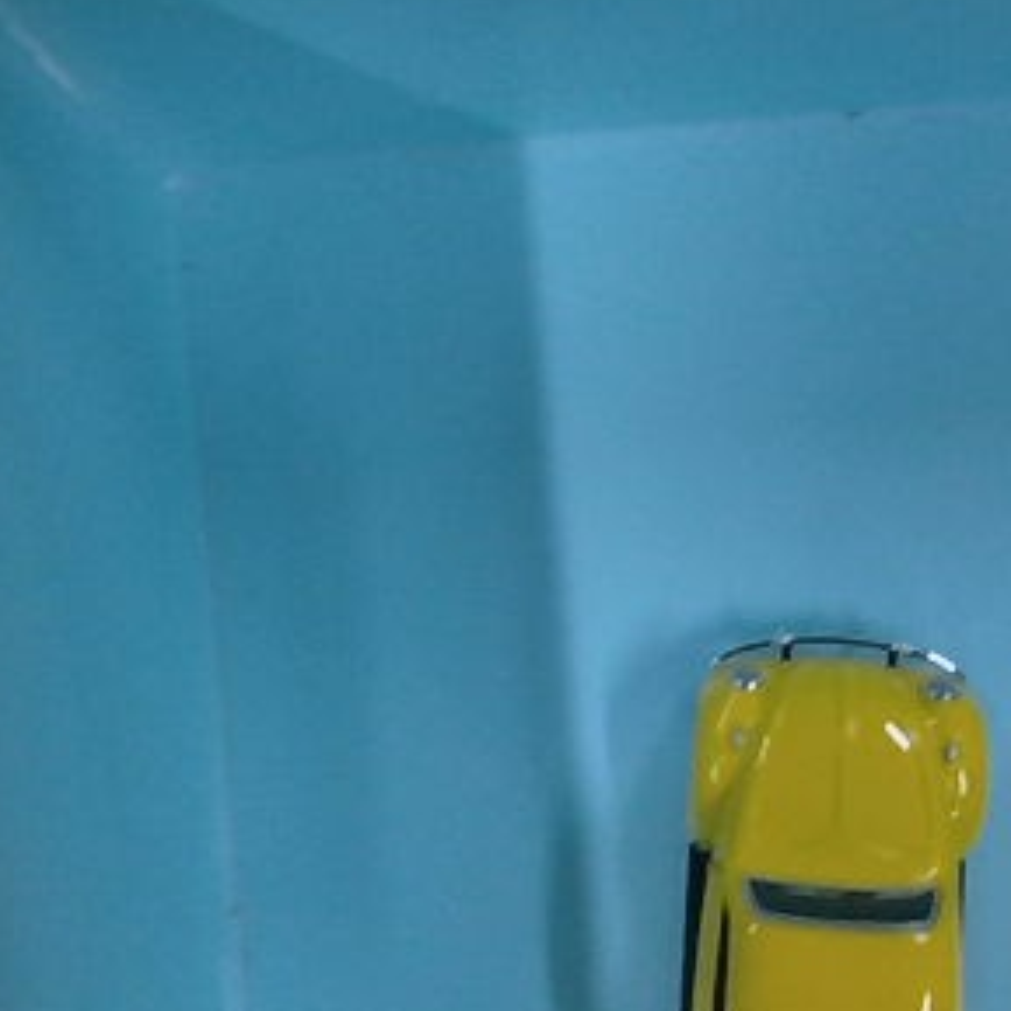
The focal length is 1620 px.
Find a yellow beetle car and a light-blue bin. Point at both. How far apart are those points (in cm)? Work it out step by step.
Yellow beetle car: at (834, 746), depth ~ 25.3 cm
Light-blue bin: at (484, 260), depth ~ 28.2 cm
Offset in the image plane ~ 10.1 cm
Depth offset = 28.2 - 25.3 = 2.9 cm
Straight-line distance = sqrt(offset in the image plane**2 + depth offset**2) = sqrt(10.1**2 + 2.9**2) = 10.5 cm
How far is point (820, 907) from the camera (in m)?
0.25
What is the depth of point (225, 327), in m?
0.28
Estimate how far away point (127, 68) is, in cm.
23.9
